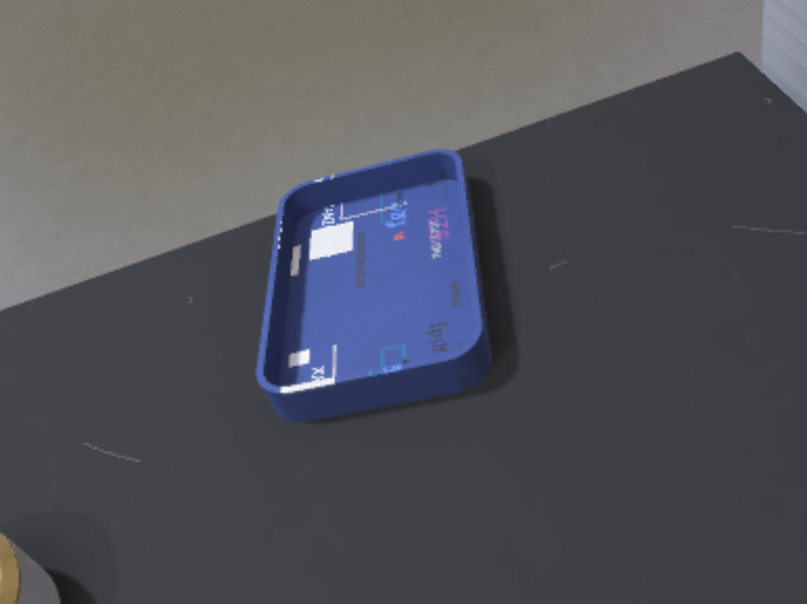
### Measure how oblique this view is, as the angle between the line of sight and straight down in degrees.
48

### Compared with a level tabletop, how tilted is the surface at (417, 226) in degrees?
0

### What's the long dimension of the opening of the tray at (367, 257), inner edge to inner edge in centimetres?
13.4

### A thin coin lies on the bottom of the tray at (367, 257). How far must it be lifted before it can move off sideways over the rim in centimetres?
1.6

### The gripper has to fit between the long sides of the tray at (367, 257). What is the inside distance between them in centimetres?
8.6

